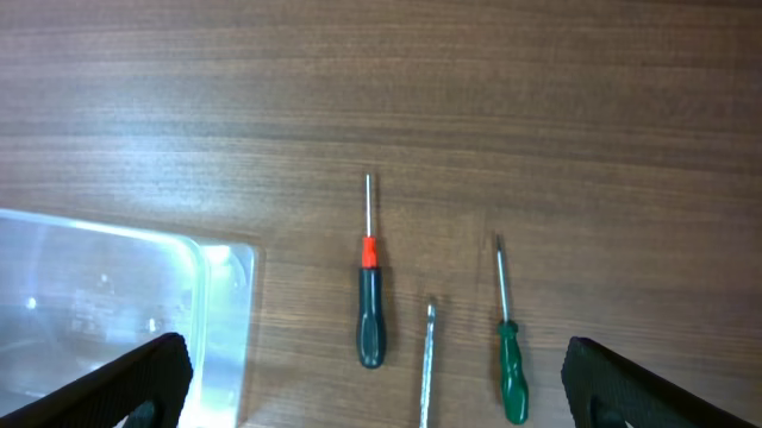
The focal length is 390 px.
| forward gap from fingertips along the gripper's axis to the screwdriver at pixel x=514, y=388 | 13cm |
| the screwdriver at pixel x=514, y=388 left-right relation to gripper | right |
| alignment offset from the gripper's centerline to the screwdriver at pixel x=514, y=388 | 10cm to the right, then 16cm down |
